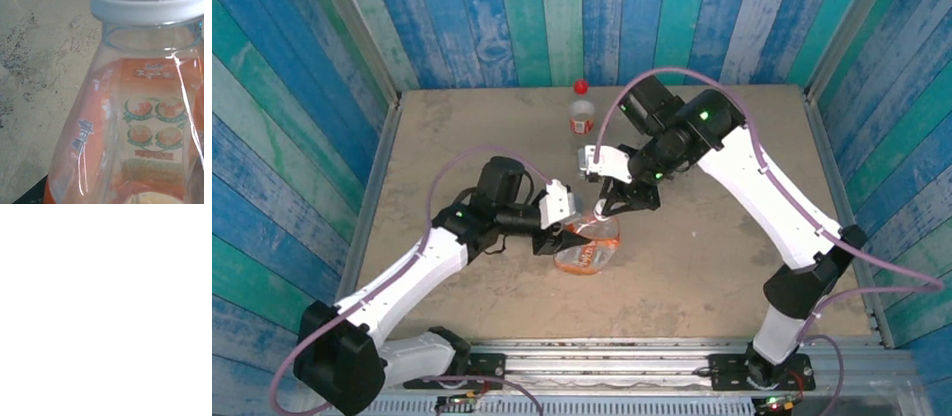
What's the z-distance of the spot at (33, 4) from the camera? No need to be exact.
Around 53cm.
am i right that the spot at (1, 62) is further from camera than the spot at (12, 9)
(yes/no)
no
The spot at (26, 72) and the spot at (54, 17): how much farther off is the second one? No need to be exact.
My estimate is 8cm.
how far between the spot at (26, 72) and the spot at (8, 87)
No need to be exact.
The distance is about 4cm.
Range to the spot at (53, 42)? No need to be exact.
45cm or so.
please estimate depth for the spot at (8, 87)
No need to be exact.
40cm.
